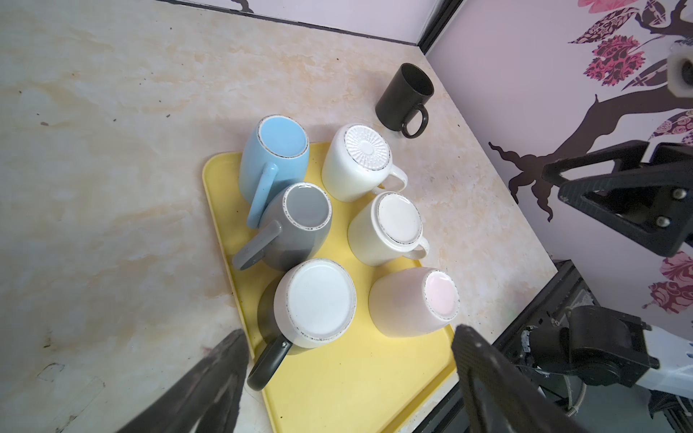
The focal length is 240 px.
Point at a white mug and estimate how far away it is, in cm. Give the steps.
Pixel: (386, 229)
Edges: (348, 242), (421, 219)
Apparent size = sqrt((421 - 348)**2 + (242 - 219)**2) = 77 px
Physical size ~ 10.8 cm
Distance from the camera = focal length * physical size / apparent size = 240 * 10.8 / 77 = 33.7 cm
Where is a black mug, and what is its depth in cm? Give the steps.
Pixel: (405, 96)
Edges: (387, 87), (427, 113)
Apparent size = sqrt((427 - 387)**2 + (113 - 87)**2) = 48 px
Physical size ~ 9.3 cm
Distance from the camera = focal length * physical size / apparent size = 240 * 9.3 / 48 = 46.5 cm
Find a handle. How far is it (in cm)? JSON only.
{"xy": [273, 355], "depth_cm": 22.8}
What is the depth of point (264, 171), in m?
0.260
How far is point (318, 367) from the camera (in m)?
0.286
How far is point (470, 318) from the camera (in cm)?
41.3
